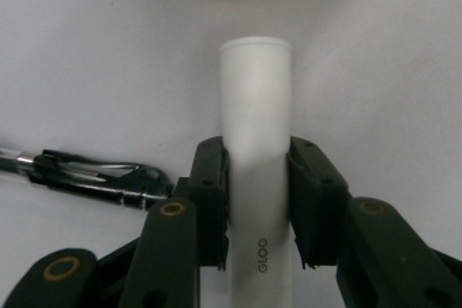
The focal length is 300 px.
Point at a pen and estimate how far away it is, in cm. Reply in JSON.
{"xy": [85, 176], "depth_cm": 10.3}
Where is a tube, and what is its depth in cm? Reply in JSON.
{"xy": [256, 117], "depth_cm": 7.9}
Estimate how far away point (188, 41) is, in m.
0.116
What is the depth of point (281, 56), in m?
0.082
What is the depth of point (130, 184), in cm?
10.3
